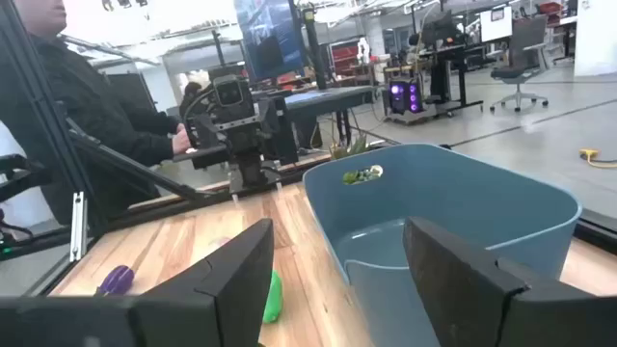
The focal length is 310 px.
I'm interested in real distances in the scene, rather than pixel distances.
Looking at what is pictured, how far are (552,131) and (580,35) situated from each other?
2.157 m

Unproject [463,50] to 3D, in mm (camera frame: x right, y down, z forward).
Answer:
(2008, -1633, 4074)

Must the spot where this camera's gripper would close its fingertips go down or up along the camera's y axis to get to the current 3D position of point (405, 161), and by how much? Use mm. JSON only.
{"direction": "up", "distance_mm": 39}

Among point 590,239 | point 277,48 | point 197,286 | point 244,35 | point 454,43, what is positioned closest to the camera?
point 197,286

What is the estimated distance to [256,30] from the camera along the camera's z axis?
123.9cm

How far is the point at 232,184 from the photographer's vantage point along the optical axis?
761 millimetres

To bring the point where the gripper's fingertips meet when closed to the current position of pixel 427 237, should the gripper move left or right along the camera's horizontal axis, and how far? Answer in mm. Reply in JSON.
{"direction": "right", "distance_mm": 23}

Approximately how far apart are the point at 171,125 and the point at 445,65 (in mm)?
4161

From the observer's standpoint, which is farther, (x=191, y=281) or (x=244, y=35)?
(x=244, y=35)

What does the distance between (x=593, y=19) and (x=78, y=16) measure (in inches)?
256.76

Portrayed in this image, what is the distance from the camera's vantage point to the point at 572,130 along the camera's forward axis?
3.046m

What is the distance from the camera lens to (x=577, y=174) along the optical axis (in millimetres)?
2233

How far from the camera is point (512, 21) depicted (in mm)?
3761

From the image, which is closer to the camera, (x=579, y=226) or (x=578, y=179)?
(x=579, y=226)

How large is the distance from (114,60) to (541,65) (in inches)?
214.06

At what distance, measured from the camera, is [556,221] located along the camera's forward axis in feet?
0.829

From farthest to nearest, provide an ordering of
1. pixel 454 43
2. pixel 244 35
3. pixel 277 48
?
pixel 454 43 > pixel 244 35 > pixel 277 48

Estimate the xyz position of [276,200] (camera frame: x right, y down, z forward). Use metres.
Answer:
(-0.072, 0.053, 0.676)

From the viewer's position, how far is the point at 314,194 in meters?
0.428

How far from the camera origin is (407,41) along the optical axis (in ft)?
15.082

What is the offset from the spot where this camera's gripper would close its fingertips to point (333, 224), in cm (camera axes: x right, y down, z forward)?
(2.3, 5.1, 34.2)

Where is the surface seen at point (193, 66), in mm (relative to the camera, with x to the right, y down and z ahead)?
(-1572, -1464, 4219)

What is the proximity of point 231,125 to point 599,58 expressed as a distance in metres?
5.491

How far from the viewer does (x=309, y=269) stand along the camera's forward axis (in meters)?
0.415

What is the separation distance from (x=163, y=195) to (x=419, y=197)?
2.274 ft

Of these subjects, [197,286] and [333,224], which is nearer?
[197,286]

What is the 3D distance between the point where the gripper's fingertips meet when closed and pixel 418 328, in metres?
0.158
